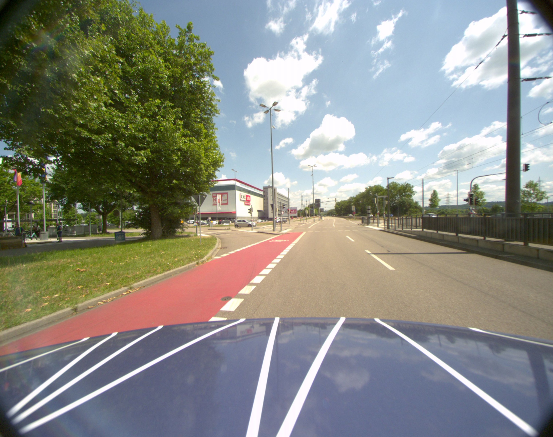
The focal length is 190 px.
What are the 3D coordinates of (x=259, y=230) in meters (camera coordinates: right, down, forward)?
(-2.40, 1.38, 25.87)

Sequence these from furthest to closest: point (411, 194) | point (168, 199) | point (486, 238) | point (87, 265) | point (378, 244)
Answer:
point (411, 194)
point (168, 199)
point (378, 244)
point (486, 238)
point (87, 265)

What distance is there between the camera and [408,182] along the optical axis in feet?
249

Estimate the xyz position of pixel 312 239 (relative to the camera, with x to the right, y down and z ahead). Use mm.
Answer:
(2526, 1320, 14023)

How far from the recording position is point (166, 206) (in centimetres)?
1541

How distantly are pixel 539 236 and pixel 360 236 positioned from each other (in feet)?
29.7

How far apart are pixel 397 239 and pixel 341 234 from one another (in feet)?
16.0

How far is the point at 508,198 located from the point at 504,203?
19cm

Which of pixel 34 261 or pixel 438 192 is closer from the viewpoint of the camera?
pixel 34 261

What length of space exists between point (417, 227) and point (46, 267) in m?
17.3

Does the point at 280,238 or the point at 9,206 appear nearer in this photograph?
the point at 280,238

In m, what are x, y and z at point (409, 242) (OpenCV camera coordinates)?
(7.16, 1.16, 10.54)

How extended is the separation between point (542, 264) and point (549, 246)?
482 millimetres

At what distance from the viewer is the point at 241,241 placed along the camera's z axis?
1471 centimetres

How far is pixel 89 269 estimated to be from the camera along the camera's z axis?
5.82 meters

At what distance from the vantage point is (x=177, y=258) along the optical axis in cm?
790

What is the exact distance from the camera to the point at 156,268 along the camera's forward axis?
6298 millimetres

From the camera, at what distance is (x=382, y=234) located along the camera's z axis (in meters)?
14.6

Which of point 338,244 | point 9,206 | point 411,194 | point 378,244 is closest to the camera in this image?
point 378,244

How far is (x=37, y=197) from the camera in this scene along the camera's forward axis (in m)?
37.2

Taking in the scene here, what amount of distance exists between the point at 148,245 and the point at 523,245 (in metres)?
16.6

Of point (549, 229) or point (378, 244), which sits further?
point (378, 244)

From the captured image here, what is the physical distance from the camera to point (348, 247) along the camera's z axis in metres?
9.74
